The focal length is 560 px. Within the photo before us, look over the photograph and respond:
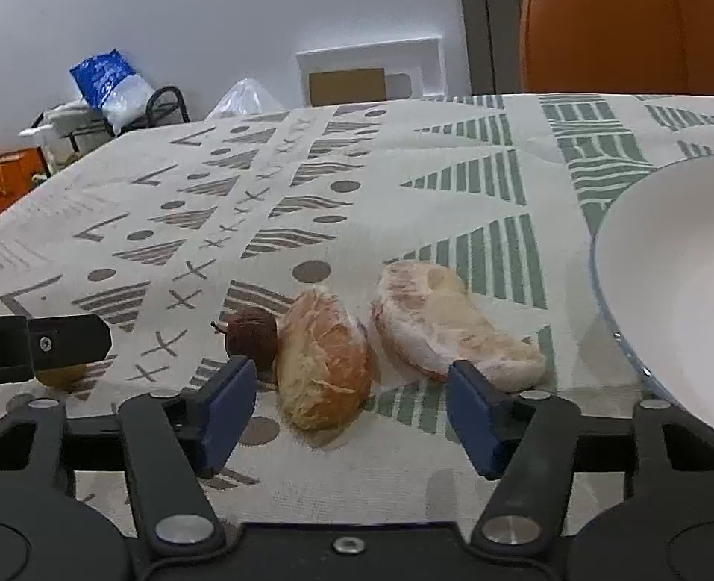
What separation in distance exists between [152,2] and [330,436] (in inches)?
75.25

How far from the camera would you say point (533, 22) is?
0.559 m

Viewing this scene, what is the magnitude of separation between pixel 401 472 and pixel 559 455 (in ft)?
0.353

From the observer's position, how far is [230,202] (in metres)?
0.363

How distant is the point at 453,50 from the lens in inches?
60.69

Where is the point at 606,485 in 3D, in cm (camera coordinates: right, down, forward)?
(7.2, 5.8, 14.4)

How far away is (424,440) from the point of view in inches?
7.26

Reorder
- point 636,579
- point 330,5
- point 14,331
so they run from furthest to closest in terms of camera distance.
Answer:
point 330,5 → point 14,331 → point 636,579

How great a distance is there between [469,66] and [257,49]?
692mm

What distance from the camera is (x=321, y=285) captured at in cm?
26.6

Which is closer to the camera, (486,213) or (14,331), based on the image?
(14,331)

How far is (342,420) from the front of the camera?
19.7 cm

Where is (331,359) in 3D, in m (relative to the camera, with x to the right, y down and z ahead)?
(-0.009, 0.025, 0.202)

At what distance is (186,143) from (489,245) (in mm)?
337

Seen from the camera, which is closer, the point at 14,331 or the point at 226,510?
the point at 14,331

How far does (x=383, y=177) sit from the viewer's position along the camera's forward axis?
0.347 metres

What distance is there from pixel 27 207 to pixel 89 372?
0.906 feet

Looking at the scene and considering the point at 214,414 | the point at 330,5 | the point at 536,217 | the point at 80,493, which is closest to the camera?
the point at 214,414

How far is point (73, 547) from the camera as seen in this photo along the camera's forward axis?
0.167 feet

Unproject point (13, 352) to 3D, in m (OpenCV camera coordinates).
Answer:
(-0.100, 0.020, 0.140)

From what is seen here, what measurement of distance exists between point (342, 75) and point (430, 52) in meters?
0.282

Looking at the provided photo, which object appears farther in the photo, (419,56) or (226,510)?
(419,56)

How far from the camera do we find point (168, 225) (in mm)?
342
